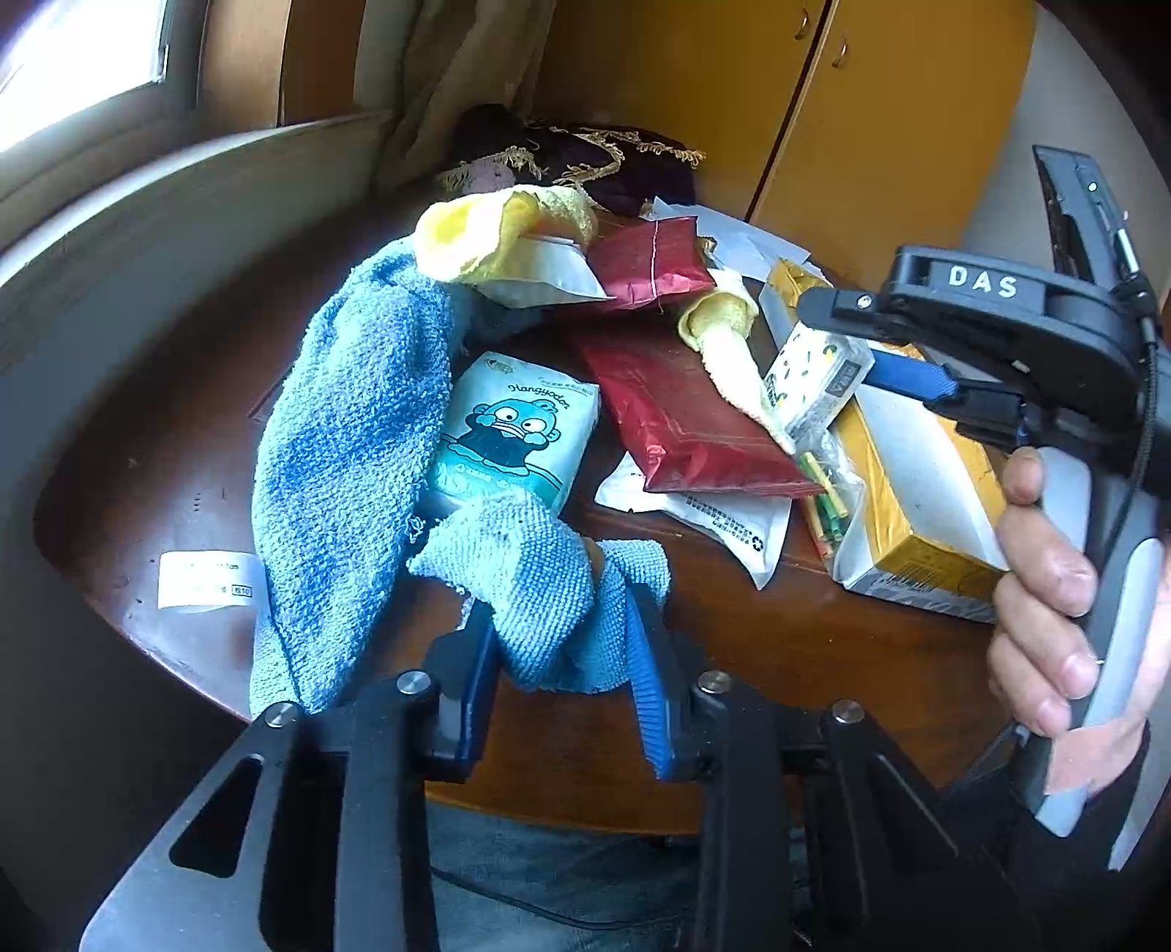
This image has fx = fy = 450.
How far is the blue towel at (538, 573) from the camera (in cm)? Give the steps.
Physical size ≈ 3.7 cm
Edge pixels: (505, 662), (559, 520)
Size in the image = √((559 − 505)² + (662 − 520)²) = 152 px
Distance = focal length × physical size ÷ size in the image = 450 × 3.7 ÷ 152 = 11.0 cm
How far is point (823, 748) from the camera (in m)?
0.060
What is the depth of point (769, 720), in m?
0.065
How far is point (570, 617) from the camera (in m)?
0.104
